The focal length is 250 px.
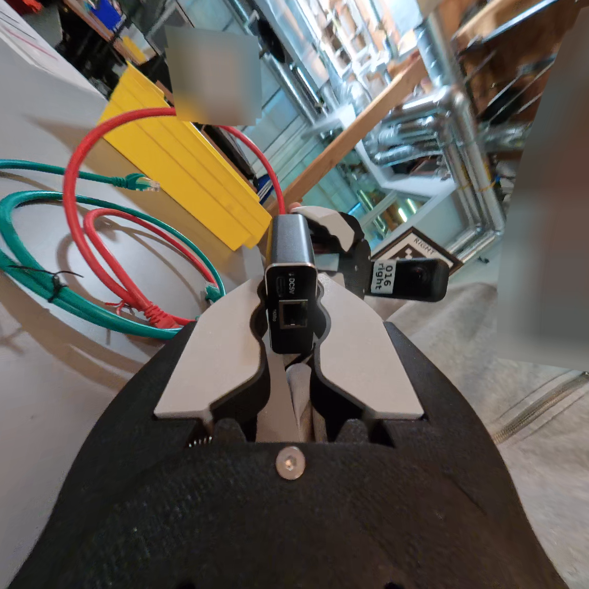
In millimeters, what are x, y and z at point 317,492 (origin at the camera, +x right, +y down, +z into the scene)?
(4, 37, 46)

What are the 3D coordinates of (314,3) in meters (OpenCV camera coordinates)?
(0.280, -4.063, 3.447)

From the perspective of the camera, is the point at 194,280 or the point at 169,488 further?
the point at 194,280

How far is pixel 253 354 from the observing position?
79 mm

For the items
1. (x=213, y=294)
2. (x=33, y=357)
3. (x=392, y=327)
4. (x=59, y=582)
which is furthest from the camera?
(x=213, y=294)

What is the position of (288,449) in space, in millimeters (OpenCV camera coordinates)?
(-1, 33, 52)

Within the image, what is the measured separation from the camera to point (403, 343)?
0.083 metres

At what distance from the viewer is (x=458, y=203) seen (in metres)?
3.079

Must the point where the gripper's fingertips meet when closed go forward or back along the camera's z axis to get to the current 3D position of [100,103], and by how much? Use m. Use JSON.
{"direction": "forward", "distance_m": 0.330}

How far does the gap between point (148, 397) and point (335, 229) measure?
0.196 m

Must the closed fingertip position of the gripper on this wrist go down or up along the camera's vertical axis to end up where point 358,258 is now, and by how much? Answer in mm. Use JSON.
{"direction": "up", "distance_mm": 30}

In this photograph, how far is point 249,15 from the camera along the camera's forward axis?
4712 mm

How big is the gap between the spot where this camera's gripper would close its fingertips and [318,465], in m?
0.104

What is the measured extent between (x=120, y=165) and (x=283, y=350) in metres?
0.383

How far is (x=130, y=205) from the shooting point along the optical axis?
0.283 m

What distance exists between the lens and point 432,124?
2408 millimetres

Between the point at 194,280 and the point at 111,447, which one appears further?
the point at 194,280

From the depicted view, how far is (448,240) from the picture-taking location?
127.59 inches

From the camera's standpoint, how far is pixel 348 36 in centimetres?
372.9

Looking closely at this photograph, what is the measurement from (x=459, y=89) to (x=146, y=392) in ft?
9.762

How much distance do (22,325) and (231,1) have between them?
23.773 feet

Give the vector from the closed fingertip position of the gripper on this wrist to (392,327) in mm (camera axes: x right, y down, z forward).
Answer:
(37, 21, -54)

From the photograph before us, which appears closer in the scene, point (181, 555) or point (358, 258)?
point (181, 555)

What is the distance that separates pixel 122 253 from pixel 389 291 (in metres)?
0.266

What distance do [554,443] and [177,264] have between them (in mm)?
406

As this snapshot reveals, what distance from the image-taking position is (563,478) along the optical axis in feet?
0.674

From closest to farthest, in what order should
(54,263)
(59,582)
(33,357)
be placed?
(59,582)
(33,357)
(54,263)
